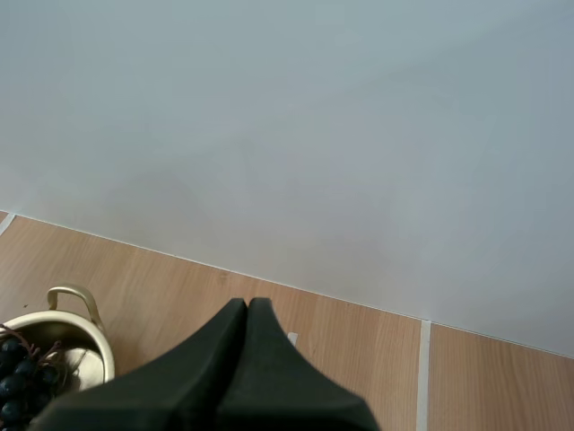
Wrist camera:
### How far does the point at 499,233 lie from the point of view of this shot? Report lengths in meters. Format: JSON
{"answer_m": 0.265}

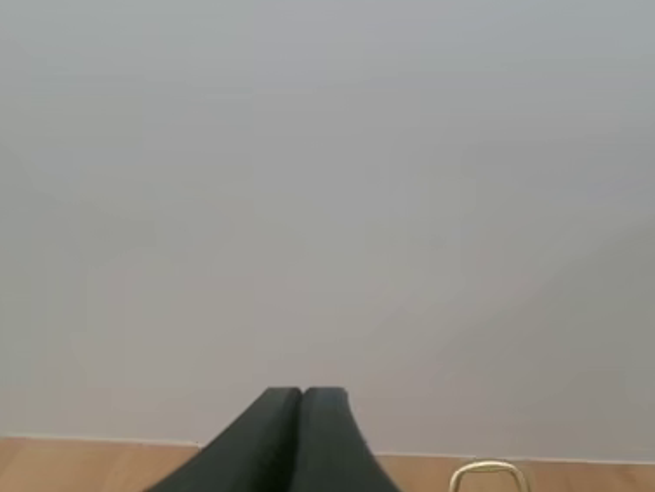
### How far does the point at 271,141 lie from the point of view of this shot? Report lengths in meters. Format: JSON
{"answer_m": 0.444}

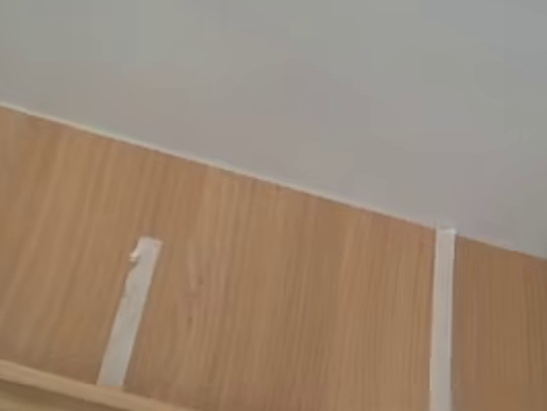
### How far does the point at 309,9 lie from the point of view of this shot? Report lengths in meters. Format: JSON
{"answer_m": 0.352}

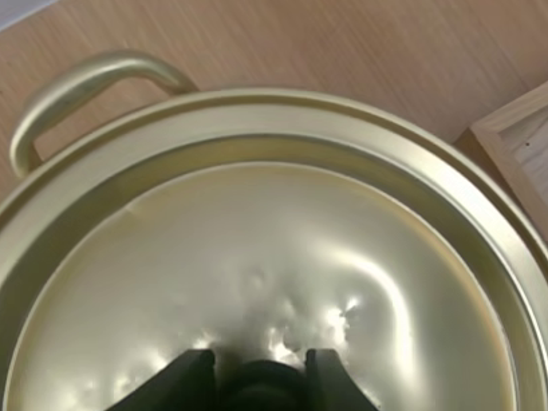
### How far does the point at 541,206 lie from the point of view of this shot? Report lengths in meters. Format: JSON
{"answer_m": 0.187}

